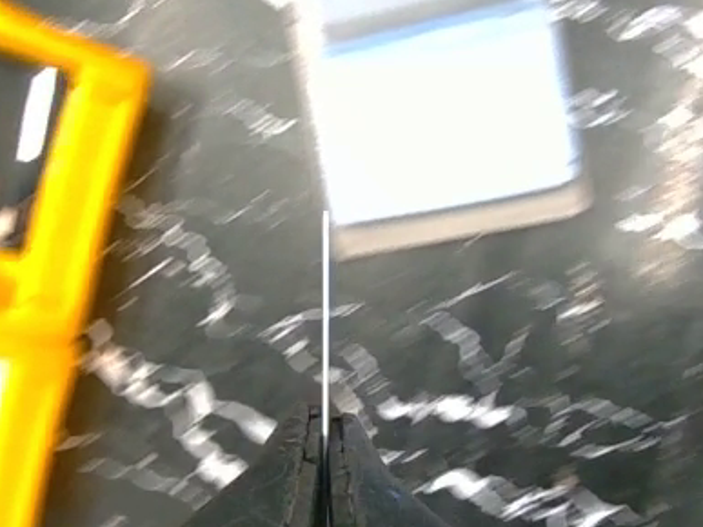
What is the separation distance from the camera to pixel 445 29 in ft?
1.06

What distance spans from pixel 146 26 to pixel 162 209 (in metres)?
0.08

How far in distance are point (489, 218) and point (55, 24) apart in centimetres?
21.1

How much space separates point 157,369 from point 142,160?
0.10 meters

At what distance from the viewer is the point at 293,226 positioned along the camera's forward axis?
0.35m

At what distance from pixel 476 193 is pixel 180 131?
13.3 centimetres

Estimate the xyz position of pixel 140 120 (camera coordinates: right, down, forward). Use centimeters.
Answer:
(-9.4, -6.3, 35.4)

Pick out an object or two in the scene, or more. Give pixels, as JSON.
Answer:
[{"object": "card", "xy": [326, 302]}]

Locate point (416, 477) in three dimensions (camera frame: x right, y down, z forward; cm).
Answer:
(2.9, 9.5, 34.5)

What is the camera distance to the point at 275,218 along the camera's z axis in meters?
0.35

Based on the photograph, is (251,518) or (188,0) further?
(188,0)

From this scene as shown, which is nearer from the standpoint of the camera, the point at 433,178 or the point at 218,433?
the point at 433,178

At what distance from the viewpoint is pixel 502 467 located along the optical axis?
338 millimetres

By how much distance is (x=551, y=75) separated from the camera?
1.051ft

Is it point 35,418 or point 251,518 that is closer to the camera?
point 251,518

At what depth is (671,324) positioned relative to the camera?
1.062 feet

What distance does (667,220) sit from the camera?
321mm

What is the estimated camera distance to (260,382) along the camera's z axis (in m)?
0.35
